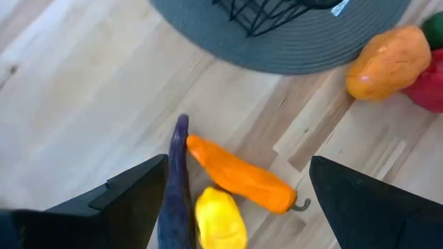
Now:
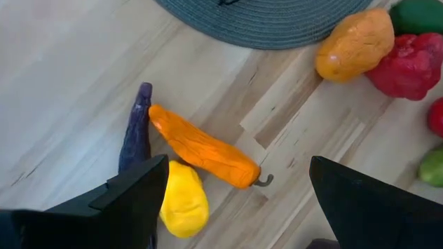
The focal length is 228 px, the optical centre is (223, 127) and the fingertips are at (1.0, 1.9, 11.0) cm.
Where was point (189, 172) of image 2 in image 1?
[226, 198]
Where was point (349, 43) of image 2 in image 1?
[380, 63]
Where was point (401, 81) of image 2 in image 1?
out of view
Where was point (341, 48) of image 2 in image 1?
[372, 69]
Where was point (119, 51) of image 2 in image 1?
[159, 86]
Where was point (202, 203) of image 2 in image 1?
[240, 229]
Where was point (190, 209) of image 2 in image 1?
[229, 236]
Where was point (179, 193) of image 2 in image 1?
[218, 220]
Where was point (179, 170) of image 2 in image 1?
[216, 196]
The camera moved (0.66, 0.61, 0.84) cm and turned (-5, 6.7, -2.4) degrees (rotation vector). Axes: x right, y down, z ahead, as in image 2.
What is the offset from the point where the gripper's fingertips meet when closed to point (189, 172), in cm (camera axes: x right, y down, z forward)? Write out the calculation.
Match in image 1: (226, 198)
Lens distortion: small
Corrected for the turn = (226, 198) rotated by (5, -6.7, 2.4) degrees = (197, 177)
Shift in x = 197 - 189 = 8 px, too small to triangulate
Depth by eye ≈ 20.8 cm
Right of the camera = (x - centre x) × depth / focal length = (189 - 223) × 20.8 / 228 = -3.1 cm
Down from the camera = (y - centre y) × depth / focal length = (172 - 127) × 20.8 / 228 = 4.1 cm
Offset = (right, down, depth) - fingertips = (-3.1, 4.1, 20.8) - (1.0, 1.9, 11.0) = (-4.1, 2.2, 9.8) cm
Between the fingers? no
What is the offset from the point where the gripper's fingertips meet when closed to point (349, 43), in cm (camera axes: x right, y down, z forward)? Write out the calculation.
Match in image 1: (380, 63)
Lens distortion: small
Corrected for the turn = (380, 63) rotated by (5, -6.7, 2.4) degrees = (350, 52)
Shift in y = 52 - 43 = 9 px, too small to triangulate
Depth by eye ≈ 21.8 cm
Right of the camera ≈ 12.2 cm
Down from the camera ≈ -8.1 cm
Offset = (right, down, depth) - fingertips = (12.2, -8.1, 21.8) - (1.0, 1.9, 11.0) = (11.2, -10.0, 10.8) cm
Between the fingers? no
